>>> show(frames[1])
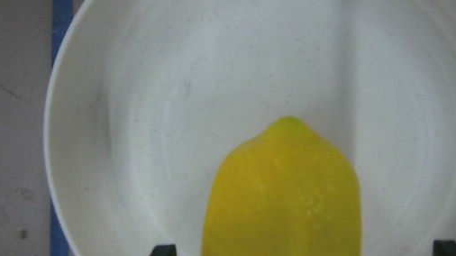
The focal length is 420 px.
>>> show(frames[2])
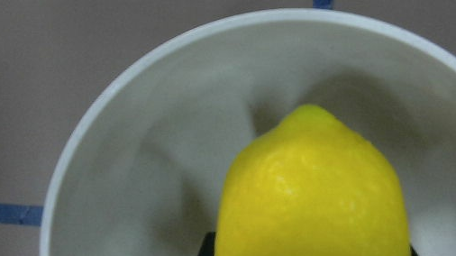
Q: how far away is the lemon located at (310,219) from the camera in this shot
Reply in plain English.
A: 11.3cm from the camera.
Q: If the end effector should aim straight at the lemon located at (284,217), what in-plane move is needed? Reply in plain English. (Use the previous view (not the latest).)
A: Needs 0.8cm to the left and 2.3cm up to point at the lemon located at (284,217).
